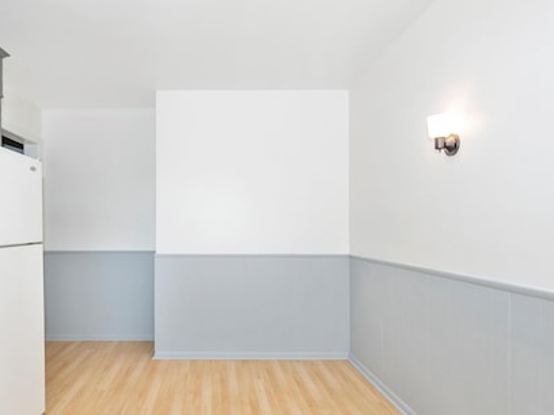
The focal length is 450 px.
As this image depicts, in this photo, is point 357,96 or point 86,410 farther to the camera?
point 357,96

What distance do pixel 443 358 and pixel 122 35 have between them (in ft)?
9.00

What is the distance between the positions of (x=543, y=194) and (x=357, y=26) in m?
1.66

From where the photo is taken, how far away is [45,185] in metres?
4.51

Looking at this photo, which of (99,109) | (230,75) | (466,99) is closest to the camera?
(466,99)

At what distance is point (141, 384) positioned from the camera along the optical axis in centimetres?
334

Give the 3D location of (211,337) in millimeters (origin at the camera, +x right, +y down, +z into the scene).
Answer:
(-622, 1214, 4102)

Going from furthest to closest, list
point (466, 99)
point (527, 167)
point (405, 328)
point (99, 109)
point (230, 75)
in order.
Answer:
point (99, 109) → point (230, 75) → point (405, 328) → point (466, 99) → point (527, 167)

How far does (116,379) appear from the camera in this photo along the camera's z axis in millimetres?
3435

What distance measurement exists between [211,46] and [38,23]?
1.12 m

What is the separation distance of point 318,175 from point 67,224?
2.69 meters

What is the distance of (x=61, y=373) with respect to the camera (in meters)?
3.50

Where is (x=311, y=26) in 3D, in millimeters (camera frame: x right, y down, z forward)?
(201, -1137, 2945)

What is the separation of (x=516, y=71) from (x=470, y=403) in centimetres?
155

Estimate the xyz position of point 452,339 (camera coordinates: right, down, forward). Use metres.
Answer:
(0.91, 0.70, 2.48)

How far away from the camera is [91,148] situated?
4630 mm

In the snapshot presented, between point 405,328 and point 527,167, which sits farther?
point 405,328

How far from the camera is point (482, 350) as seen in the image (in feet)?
7.32

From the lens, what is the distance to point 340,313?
428 cm

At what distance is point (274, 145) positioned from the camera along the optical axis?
4274 millimetres

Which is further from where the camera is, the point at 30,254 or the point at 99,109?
the point at 99,109

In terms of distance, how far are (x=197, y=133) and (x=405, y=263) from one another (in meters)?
2.18

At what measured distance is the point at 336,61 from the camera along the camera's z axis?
11.9 feet
